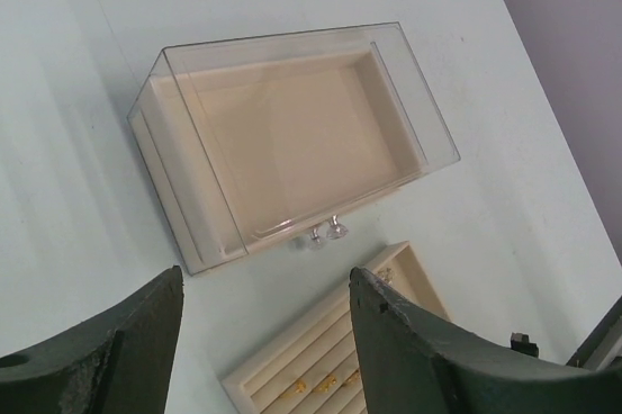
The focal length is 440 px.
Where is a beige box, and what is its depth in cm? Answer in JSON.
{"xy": [269, 135], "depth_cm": 35.9}
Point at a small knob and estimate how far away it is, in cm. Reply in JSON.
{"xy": [336, 231], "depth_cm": 36.1}
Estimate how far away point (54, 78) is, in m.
0.326
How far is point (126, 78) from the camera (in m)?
0.356
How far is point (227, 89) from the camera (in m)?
0.345
